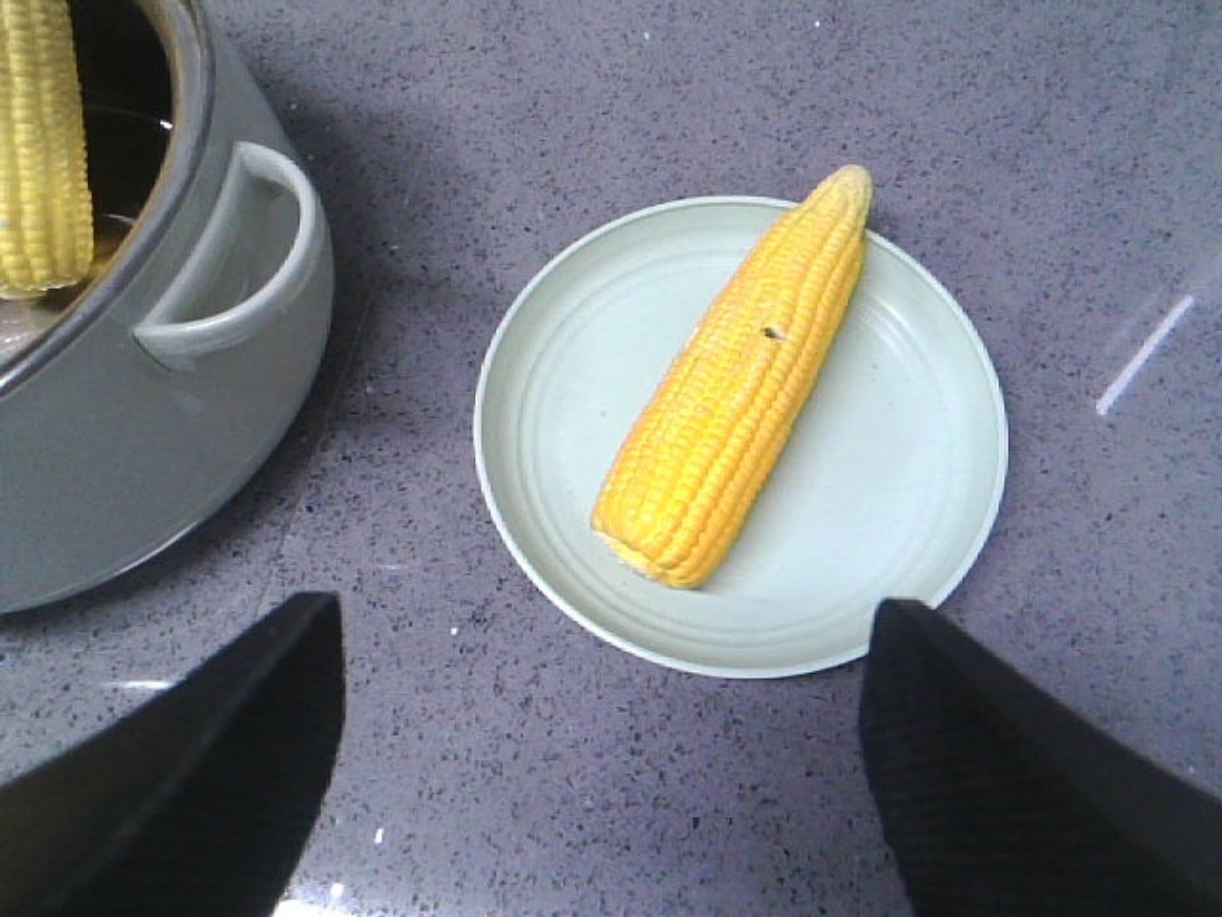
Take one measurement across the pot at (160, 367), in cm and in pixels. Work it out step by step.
Actual size ~ 18.0 cm
Edge pixels: (119, 571), (226, 41)
Apparent size = sqrt((226 - 119)**2 + (571 - 41)**2) = 541 px
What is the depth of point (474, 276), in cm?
41.8
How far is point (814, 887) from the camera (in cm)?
31.3
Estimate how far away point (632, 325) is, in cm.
39.1
